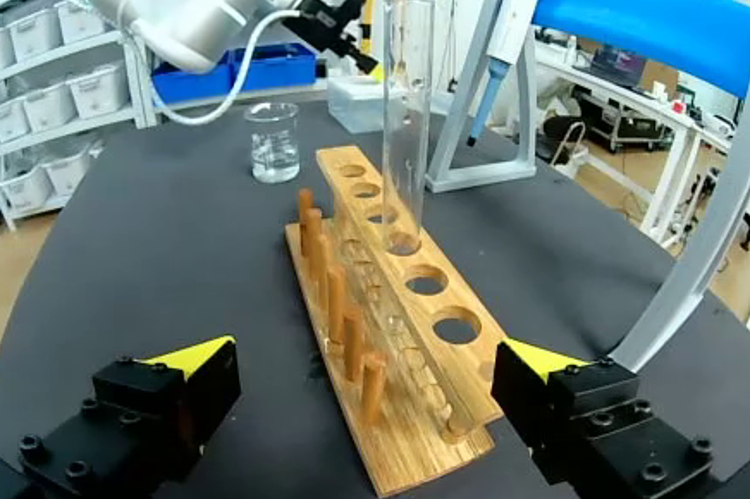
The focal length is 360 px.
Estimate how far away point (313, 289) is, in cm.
26.4
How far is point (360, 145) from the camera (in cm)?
52.0
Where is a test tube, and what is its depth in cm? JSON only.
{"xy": [408, 16], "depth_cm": 12.9}
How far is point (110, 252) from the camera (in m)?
0.305
